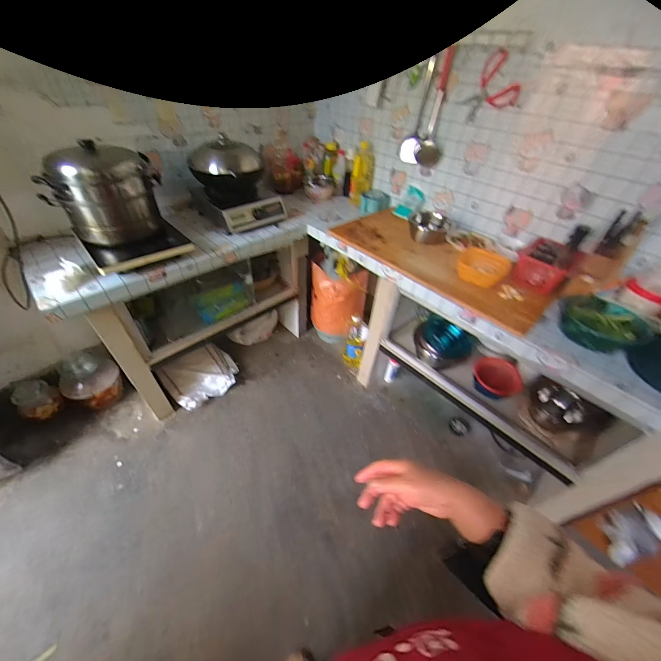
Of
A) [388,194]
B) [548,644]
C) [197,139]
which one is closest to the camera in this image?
[548,644]

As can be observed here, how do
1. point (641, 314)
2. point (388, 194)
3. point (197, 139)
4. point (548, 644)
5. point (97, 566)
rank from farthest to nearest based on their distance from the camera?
point (388, 194) → point (197, 139) → point (97, 566) → point (641, 314) → point (548, 644)

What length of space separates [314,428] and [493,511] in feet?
3.943

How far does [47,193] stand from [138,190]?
24.8 cm

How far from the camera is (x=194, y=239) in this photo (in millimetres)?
1209

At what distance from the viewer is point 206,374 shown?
5.293ft

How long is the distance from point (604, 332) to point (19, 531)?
2189 mm

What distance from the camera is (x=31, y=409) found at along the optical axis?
4.382ft

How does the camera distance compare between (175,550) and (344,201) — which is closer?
(175,550)

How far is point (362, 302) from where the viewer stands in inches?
70.61

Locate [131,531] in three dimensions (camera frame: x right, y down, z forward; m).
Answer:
(-0.791, 0.796, 1.154)

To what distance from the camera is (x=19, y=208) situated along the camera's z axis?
1.081m

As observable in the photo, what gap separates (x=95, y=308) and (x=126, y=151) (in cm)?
53.8

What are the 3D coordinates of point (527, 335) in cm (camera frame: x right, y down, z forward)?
(60.5, 1.4, 89.0)

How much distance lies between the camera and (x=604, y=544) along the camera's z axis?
44.99 inches

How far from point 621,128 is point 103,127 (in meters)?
1.809

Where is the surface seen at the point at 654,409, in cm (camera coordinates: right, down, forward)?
(85.3, 20.9, 76.5)

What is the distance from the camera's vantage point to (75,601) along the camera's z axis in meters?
1.006

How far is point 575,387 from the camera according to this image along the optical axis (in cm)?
86.8

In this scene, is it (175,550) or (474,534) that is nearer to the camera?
(474,534)

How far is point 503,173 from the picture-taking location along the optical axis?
3.789 ft

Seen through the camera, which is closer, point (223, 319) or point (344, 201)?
point (223, 319)

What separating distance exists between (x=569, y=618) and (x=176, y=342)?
1.408 m
